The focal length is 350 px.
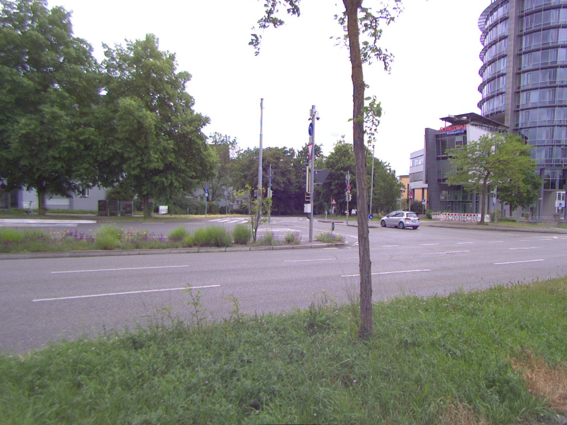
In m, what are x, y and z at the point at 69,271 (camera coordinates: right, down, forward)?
(-5.18, 1.38, 8.67)

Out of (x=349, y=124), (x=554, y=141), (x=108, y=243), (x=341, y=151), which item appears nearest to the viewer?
(x=349, y=124)

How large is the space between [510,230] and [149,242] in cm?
3128

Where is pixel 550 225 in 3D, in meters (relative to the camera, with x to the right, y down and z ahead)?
(29.07, 1.41, 36.90)

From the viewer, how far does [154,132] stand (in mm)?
27736

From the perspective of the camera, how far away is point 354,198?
10.5 feet

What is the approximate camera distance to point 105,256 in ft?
37.8

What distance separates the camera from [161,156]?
89.6 feet

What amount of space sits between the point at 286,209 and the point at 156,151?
4656 cm

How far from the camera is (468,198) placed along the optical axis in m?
62.7

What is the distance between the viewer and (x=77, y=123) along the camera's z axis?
1053 inches

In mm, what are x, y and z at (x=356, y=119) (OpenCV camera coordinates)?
(669, -811, 3157)

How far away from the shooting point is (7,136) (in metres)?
24.8

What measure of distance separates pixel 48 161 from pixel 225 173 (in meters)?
40.1

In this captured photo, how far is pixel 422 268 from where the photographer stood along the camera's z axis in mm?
9650

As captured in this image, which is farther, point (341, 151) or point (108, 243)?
point (341, 151)

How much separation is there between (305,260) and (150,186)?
20.7 m

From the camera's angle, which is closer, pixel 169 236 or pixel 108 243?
pixel 108 243

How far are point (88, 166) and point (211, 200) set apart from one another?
33225 mm

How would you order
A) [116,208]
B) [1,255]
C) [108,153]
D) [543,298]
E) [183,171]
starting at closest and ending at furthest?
[543,298], [1,255], [108,153], [183,171], [116,208]

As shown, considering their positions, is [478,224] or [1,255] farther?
[478,224]

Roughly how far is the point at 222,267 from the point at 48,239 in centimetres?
631

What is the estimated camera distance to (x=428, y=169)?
5814 centimetres
